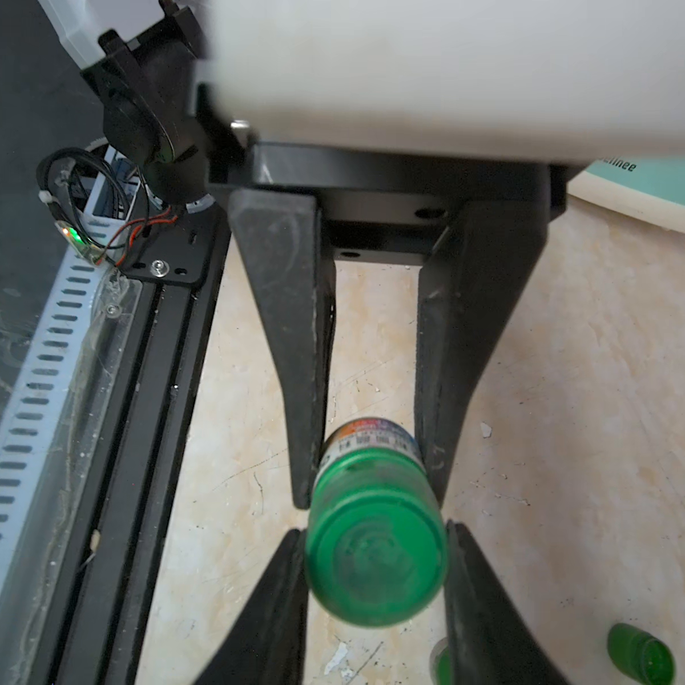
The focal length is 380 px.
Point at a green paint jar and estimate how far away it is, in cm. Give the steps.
Pixel: (376, 534)
Edges: (308, 522), (442, 522)
Apparent span = 442 - 308 = 134 px
Physical span: about 3.0 cm
Depth = focal length * physical span / apparent span = 380 * 3.0 / 134 = 8.5 cm
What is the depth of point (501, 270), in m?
0.09
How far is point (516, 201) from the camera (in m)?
0.09
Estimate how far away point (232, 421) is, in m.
0.32
